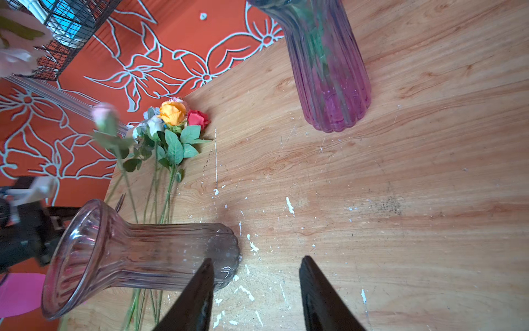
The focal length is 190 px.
**In the image, does the gripper appear to the left of the vase located at <109, 252>? (Y/N)**
N

**In camera depth, does carrying the small red rose located at <197, 119> to the vase located at <109, 252> take it farther from the lens or closer to the lens?**
closer

**Right or left — which way should the gripper go to line up with the small red rose located at <197, 119>?**
left

**The vase located at <109, 252> remains still. In the picture, must the small red rose located at <197, 119> travel down or up to get to it?**
down

